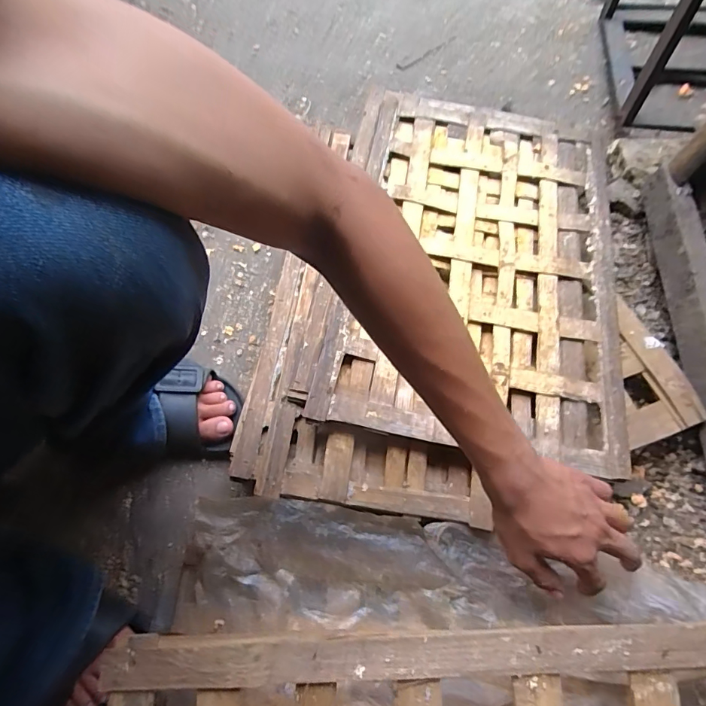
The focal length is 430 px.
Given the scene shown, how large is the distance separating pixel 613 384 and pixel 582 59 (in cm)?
74.0

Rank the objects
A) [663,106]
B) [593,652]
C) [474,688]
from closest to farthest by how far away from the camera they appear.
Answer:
[593,652] → [474,688] → [663,106]

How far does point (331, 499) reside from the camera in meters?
0.446

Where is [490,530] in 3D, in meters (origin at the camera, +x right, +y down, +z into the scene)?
(0.141, 0.182, 0.439)

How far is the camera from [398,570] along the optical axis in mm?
434

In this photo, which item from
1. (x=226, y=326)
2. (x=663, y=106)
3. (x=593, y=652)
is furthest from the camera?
(x=663, y=106)

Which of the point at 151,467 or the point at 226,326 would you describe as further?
the point at 226,326

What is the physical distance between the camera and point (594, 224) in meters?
0.580

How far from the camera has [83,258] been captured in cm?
15.9

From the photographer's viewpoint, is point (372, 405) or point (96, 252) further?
point (372, 405)

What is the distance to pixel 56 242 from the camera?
0.500ft

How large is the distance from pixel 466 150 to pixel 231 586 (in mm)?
644

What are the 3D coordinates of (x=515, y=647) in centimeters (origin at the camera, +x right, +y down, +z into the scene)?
(11.2, 20.4, 29.7)

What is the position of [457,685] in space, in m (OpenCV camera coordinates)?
(0.099, 0.313, 0.404)

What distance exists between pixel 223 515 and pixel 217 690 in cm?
15.5

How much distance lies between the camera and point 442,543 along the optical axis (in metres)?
0.449

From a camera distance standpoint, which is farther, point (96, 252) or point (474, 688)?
point (474, 688)

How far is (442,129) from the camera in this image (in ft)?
2.152

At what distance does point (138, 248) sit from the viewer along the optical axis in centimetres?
17.5

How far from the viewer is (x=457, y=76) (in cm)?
82.0

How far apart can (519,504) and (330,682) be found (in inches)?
7.19

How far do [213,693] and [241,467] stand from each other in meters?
0.205

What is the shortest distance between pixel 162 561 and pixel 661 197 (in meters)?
0.825
